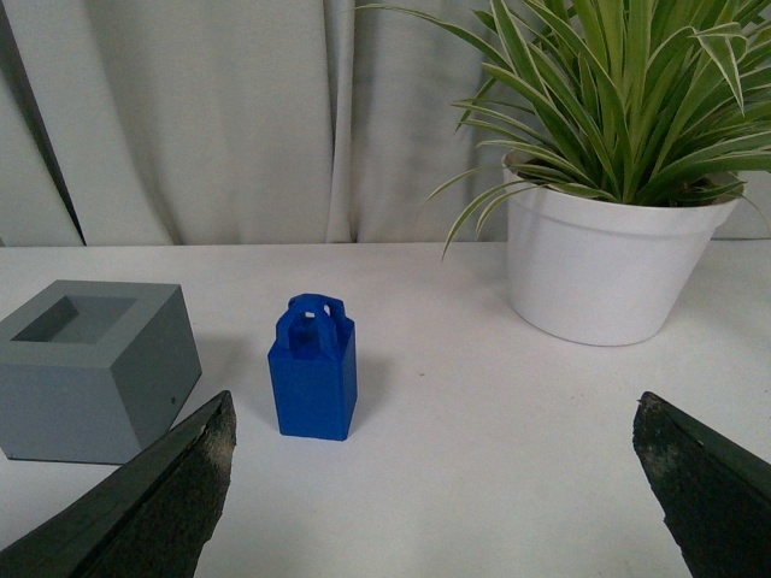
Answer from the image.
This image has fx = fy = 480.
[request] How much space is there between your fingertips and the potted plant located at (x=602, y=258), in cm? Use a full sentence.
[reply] The gap between the jaw tips and the potted plant located at (x=602, y=258) is about 30.5 centimetres.
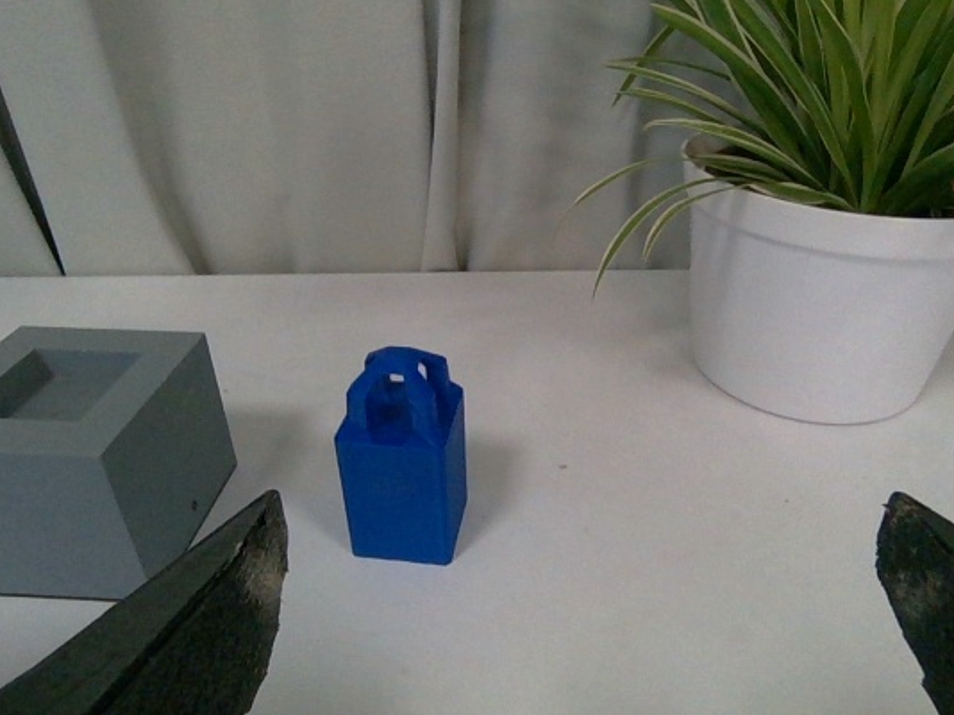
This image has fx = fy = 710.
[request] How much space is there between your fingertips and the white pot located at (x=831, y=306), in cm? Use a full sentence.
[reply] The gap between the jaw tips and the white pot is about 30.9 centimetres.
